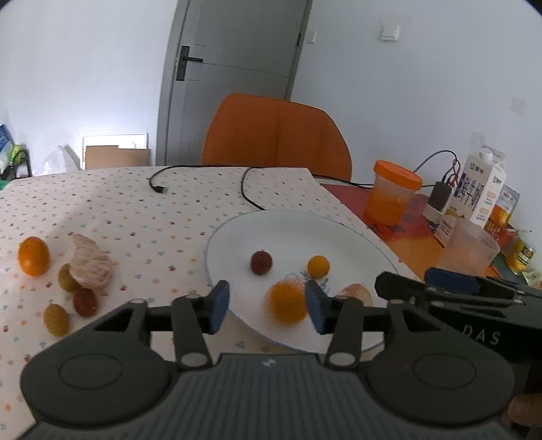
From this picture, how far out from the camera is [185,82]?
133.6cm

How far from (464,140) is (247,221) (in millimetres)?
804

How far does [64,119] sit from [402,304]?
6.157ft

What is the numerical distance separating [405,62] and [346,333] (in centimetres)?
113.5

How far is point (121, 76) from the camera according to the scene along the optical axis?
116.1 centimetres

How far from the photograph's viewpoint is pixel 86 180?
37.2cm

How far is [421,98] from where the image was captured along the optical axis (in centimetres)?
75.1

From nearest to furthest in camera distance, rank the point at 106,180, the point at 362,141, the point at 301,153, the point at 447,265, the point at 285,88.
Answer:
the point at 447,265
the point at 106,180
the point at 301,153
the point at 362,141
the point at 285,88

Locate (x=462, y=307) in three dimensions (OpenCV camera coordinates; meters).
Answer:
(0.096, 0.040, 0.094)

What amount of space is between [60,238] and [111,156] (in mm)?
1405

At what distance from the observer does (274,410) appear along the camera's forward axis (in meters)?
0.04

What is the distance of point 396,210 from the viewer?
0.45m

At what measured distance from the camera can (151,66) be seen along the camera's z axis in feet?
3.96

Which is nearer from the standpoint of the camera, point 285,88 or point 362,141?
point 362,141

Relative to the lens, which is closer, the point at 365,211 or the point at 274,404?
the point at 274,404

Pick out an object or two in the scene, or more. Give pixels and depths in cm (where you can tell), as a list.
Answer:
- small orange fruit (317, 266): 27.1 cm
- orange chair (276, 132): 74.9 cm
- black cable (203, 166)
- small red fruit (261, 262): 26.0 cm
- orange-lidded jar (393, 193): 42.7 cm
- white plate (339, 237): 31.8 cm

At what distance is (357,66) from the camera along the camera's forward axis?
1.03 metres

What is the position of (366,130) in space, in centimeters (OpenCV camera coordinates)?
(44.6, -44.6, 105.6)
